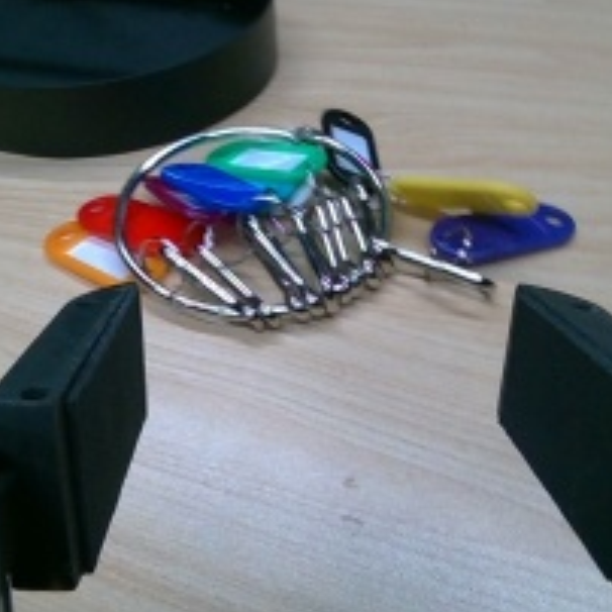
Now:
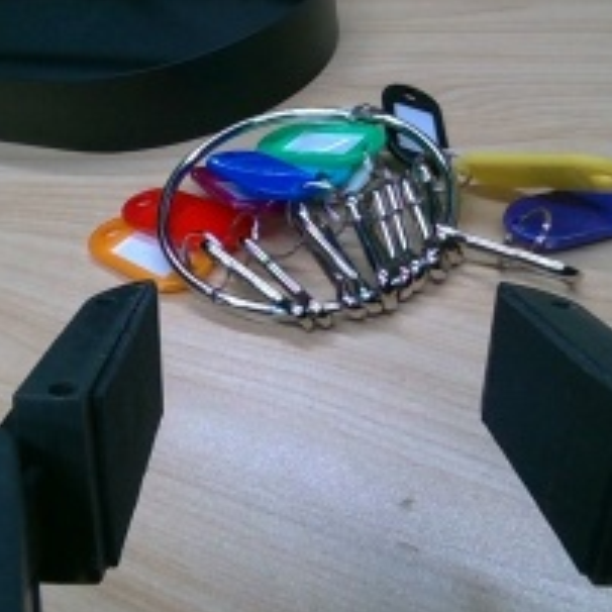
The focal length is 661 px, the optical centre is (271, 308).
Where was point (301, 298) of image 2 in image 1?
[253, 301]
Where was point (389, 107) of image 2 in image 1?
[327, 129]
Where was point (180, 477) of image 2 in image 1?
[143, 462]
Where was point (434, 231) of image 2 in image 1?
[370, 244]
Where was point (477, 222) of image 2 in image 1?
[406, 237]
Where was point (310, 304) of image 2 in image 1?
[261, 307]
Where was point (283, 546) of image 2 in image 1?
[242, 521]
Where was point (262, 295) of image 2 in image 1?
[216, 298]
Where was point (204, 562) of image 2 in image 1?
[170, 537]
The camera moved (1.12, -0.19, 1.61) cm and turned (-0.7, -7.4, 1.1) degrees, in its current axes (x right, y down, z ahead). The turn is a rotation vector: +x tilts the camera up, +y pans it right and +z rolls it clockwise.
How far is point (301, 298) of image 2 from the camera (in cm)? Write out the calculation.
In image 1: (253, 301)
Lens distortion: small
With the camera's turn undone = (253, 301) rotated by (0.7, 7.4, -1.1) degrees = (338, 292)
Disparity in x = 338 - 301 = 37 px
Pixels from centre = 338 - 271 = 67 px
Depth = (focal length · move right - pixels from centre · move ahead) / disparity = (661 · 1.12 - 67 · 1.61) / 37 = (740.32 - 107.87) / 37 = 632.45 / 37 = 17.1 cm
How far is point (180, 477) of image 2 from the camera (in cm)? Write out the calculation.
In image 1: (143, 462)
Lens distortion: small
With the camera's turn undone = (143, 462) rotated by (0.7, 7.4, -1.1) degrees = (233, 453)
Disparity in x = 233 - 180 = 53 px
Pixels from centre = 233 - 271 = -38 px
Depth = (focal length · move right - pixels from centre · move ahead) / disparity = (661 · 1.12 - (-38) · 1.61) / 53 = (740.32 - (-61.18)) / 53 = 801.5 / 53 = 15.1 cm
